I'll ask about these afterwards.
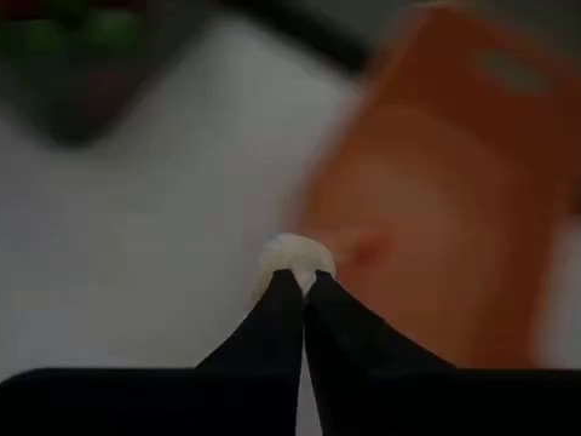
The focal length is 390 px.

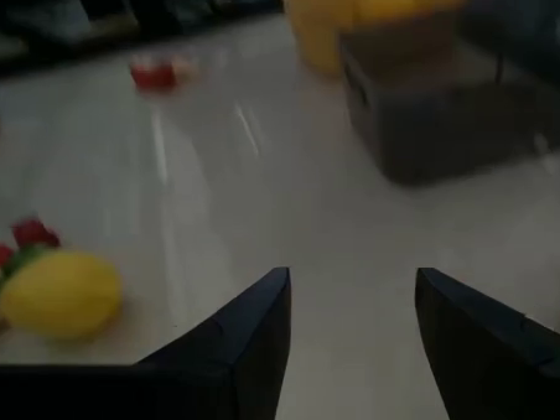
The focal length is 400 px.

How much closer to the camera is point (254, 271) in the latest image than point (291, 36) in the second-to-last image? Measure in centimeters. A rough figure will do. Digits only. 4
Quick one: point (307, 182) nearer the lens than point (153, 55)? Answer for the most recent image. yes
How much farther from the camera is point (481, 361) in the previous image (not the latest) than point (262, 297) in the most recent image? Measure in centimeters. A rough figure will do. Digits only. 13
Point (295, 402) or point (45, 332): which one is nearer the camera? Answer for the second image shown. point (295, 402)
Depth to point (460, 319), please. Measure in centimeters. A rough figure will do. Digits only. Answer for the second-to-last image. 24
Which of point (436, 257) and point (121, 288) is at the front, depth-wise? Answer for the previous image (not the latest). point (121, 288)
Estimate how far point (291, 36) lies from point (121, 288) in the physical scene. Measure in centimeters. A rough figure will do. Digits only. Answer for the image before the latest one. 23
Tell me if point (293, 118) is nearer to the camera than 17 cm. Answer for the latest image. no
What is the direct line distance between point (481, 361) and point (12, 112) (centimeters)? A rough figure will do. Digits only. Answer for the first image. 31
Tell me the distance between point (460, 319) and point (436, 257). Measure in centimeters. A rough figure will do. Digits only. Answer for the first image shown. 4
